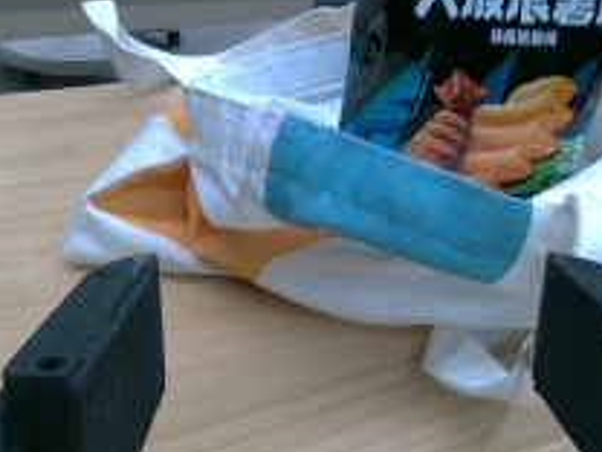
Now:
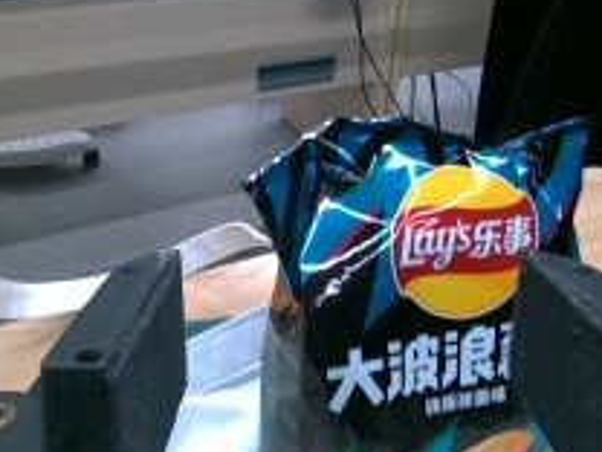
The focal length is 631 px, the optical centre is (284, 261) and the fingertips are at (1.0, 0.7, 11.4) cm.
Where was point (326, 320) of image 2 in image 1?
out of view
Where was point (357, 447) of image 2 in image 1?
[433, 54]
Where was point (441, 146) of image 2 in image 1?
out of view
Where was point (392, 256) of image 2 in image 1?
out of view
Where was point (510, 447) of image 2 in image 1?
[557, 93]
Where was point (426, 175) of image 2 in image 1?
out of view
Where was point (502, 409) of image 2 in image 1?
[552, 53]
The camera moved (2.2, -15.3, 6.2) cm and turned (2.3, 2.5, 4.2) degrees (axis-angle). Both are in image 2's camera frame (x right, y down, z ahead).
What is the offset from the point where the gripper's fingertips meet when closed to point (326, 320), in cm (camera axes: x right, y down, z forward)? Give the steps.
Same point in image 1: out of view, so can't triangulate
Depth by eye: about 21.5 cm
Right of the camera = (x - centre x) * depth / focal length = (326 - 284) * 21.5 / 631 = 1.4 cm
Down from the camera = (y - centre y) * depth / focal length = (320 - 261) * 21.5 / 631 = 2.0 cm
Offset = (right, down, depth) - fingertips = (1.4, 2.0, 21.5) - (1.0, 0.7, 11.4) = (0.4, 1.3, 10.1) cm
Between the fingers? no
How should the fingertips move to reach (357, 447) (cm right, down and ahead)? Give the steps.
Same point in image 1: (433, 54)
Lens distortion: small
Corrected for the turn = (433, 54) rotated by (-2.3, -2.5, -4.2) degrees = (388, 74)
Disparity in y = 74 - 447 = -373 px
Pixels from centre = 74 - 261 = -187 px
Depth = (focal length * move down - pixels from centre * move ahead) / disparity = (631 * (-15.3) - (-187) * 6.2) / (-373) = (-9654.3 - (-1159.4)) / (-373) = -8494.9 / (-373) = 22.8 cm
Right of the camera = (x - centre x) * depth / focal length = (357 - 284) * 22.8 / 631 = 2.6 cm
Down from the camera = (y - centre y) * depth / focal length = (447 - 261) * 22.8 / 631 = 6.7 cm
Offset = (right, down, depth) - fingertips = (2.6, 6.7, 22.8) - (1.0, 0.7, 11.4) = (1.6, 6.0, 11.4) cm
Between the fingers? no
